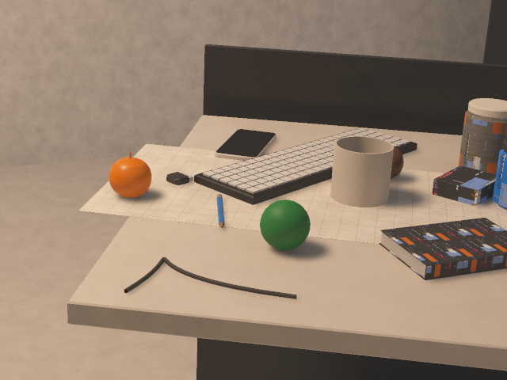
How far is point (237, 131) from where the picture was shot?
64.95 inches

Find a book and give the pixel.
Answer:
(448,247)

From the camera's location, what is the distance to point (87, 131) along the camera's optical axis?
3.862 metres

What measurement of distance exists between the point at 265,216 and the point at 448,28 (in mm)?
3596

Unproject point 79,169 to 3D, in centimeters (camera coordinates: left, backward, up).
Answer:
(74.5, -377.0, 8.7)

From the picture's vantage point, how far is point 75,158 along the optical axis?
3880 mm

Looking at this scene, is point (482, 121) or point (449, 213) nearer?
point (449, 213)

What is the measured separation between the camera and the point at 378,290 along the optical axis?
1.068m

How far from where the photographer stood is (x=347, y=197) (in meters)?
1.330

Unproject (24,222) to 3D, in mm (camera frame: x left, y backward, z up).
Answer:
(836, -3208, -117)

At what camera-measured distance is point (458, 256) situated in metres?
1.124

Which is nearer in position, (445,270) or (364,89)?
(445,270)

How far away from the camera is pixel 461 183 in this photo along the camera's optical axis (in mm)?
1371

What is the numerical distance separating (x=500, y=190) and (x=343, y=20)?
2.990 meters

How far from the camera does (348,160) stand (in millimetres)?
1311

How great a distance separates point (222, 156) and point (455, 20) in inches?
128.80

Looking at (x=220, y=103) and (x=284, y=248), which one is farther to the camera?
(x=220, y=103)

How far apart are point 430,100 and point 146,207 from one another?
736mm
